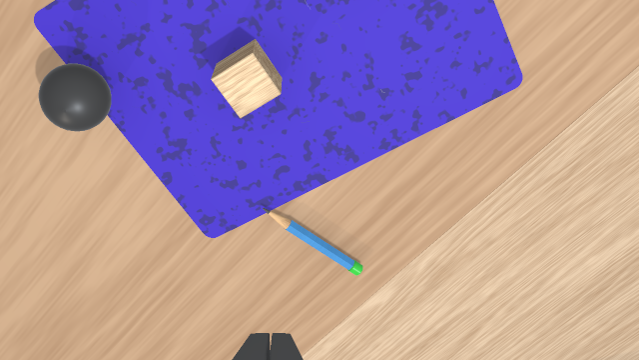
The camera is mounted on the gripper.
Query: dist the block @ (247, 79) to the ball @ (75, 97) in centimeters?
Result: 10.4 centimetres
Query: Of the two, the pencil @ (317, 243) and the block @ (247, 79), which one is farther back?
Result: The pencil
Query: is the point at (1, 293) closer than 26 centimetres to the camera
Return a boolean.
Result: False
